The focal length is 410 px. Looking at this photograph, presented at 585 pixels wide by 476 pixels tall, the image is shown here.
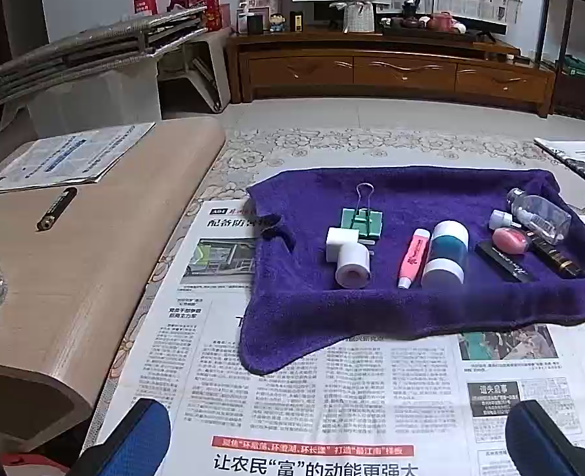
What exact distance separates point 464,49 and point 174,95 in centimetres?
166.8

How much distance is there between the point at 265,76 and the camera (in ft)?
6.895

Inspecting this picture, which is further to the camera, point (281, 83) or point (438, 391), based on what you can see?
point (281, 83)

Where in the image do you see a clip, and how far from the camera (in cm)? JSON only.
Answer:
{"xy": [361, 221], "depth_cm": 40.8}

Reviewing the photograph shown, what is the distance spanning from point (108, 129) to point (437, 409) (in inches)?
25.80

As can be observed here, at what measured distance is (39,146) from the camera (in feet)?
2.071

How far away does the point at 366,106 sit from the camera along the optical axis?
6.686 ft

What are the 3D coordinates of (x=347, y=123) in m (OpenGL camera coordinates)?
(0.248, 0.540, -1.840)

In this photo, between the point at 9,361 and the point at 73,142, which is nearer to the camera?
the point at 9,361

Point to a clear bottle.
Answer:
[541, 218]

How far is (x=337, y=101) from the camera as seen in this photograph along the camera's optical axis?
211.1cm

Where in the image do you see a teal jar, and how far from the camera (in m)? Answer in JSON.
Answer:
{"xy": [446, 253], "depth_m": 0.331}

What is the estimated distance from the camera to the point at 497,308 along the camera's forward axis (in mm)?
293

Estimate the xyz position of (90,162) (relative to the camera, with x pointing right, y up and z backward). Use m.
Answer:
(-0.294, 0.115, -0.529)

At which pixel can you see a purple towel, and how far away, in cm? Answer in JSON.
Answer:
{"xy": [428, 306], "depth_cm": 29.4}

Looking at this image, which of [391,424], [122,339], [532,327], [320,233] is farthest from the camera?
[320,233]

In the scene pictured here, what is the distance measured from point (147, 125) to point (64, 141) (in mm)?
173

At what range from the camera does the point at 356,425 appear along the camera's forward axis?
247 millimetres

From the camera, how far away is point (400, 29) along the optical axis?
1870 mm

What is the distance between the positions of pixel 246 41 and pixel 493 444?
2195 millimetres

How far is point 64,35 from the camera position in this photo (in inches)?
92.25
